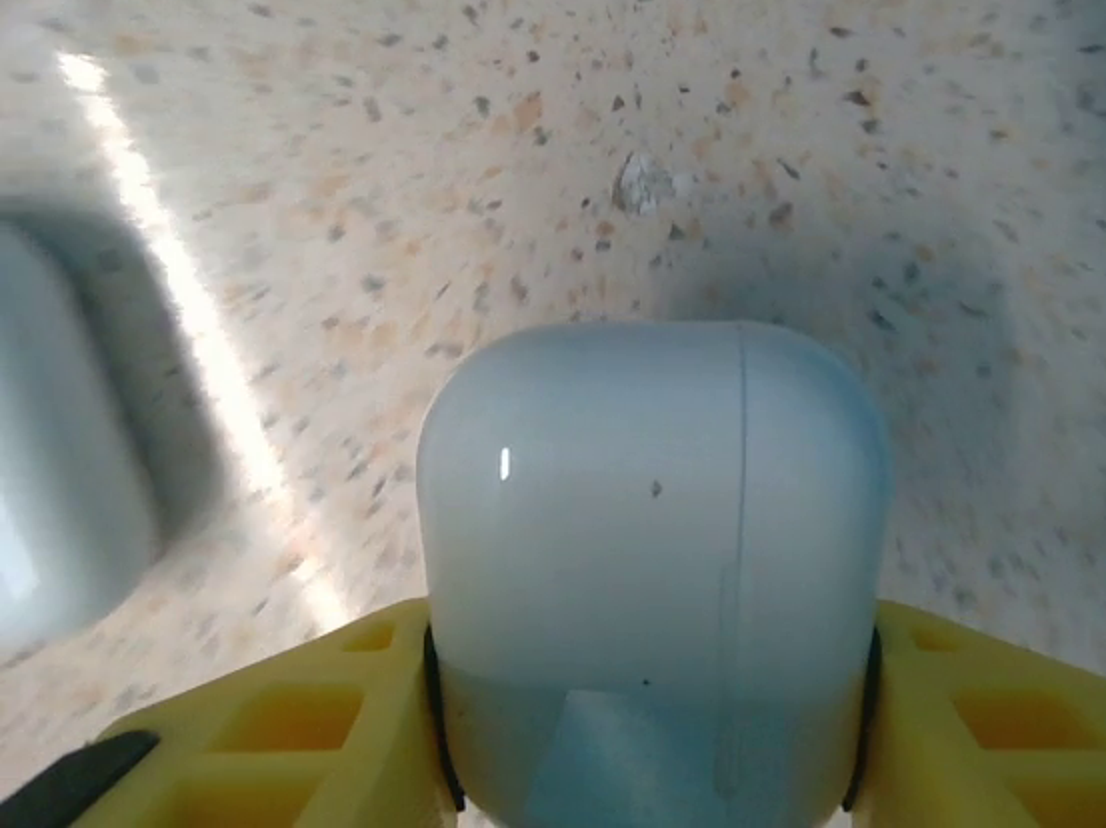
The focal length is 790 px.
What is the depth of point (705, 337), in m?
0.071
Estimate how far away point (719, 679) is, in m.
0.068
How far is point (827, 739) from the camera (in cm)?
7.1
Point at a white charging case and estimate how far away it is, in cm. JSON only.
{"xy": [651, 499], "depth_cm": 6.5}
